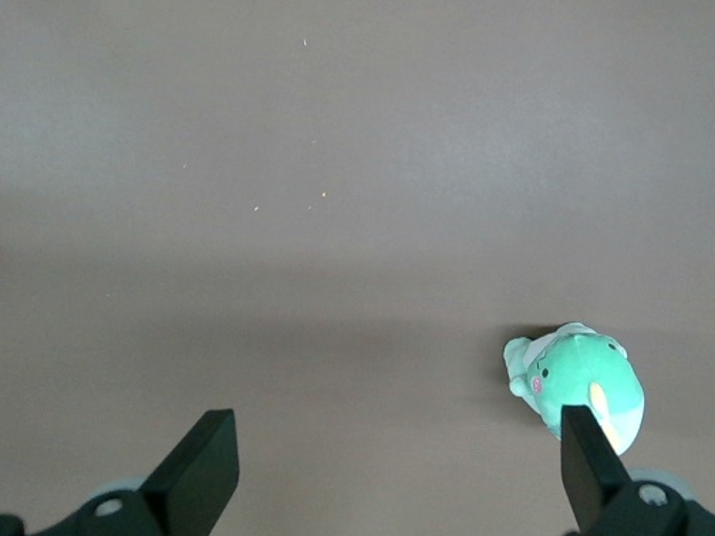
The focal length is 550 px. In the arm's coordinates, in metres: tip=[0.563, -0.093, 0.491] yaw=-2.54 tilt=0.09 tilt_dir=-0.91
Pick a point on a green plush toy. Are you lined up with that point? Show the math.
Green plush toy: at (576, 364)
Where the gripper would land: (425, 258)
Error right in the image ≈ 0.139 m
Error up in the image ≈ -0.083 m
Image right, in the arm's axes = (cos(yaw), sin(yaw)) = (cos(-2.54), sin(-2.54)) = (-0.824, -0.566)
Image up, in the arm's axes = (-sin(yaw), cos(yaw)) = (0.566, -0.824)
Move = error right × image right + error up × image up = 0.139 × (-0.824, -0.566) + (-0.083) × (0.566, -0.824) = (-0.162, -0.010) m
Goal = tip + move = (0.563, -0.093) + (-0.162, -0.010) = (0.401, -0.103) m
Length of the move = √((-0.162)² + (-0.010)²) = 0.162 m
Lined up (within 0.02 m)? 0.162 ≥ 0.02, so no
